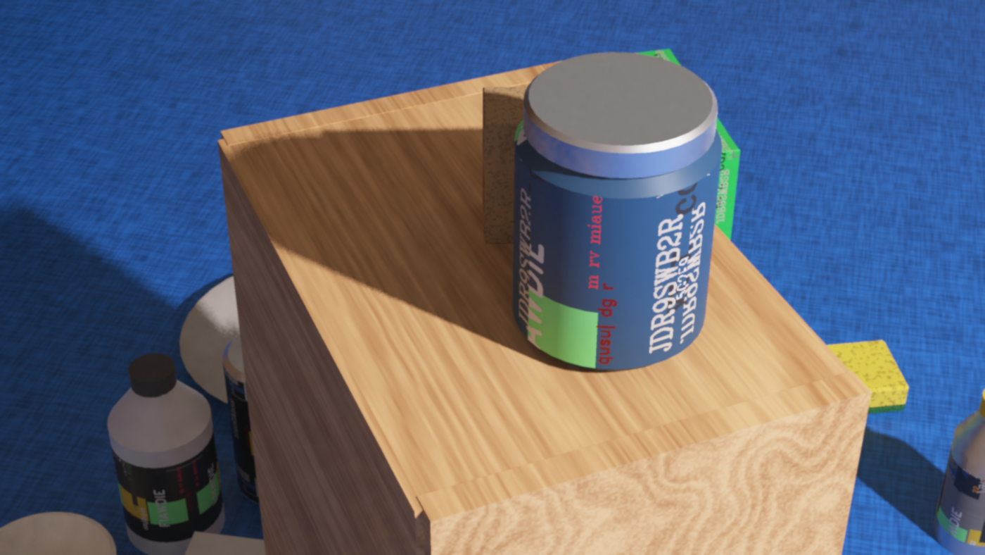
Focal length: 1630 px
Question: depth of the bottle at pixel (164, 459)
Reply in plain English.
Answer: The depth of the bottle at pixel (164, 459) is 107.5cm.

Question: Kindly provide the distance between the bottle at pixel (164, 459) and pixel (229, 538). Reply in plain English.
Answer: From the bottle at pixel (164, 459) to pixel (229, 538) it is 6.9cm.

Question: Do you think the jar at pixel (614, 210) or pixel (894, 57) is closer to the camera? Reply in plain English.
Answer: In this photo, of the jar at pixel (614, 210) and pixel (894, 57), the one closer to the camera is the jar at pixel (614, 210).

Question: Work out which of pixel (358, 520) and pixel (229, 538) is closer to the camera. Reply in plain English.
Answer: Of pixel (358, 520) and pixel (229, 538), nearest the camera position is pixel (358, 520).

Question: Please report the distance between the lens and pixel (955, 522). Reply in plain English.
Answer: From the look of it, pixel (955, 522) is 111.8cm from the camera.

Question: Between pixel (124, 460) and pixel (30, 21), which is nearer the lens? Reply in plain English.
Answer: Between pixel (30, 21) and pixel (124, 460), the lens is nearest to pixel (124, 460).

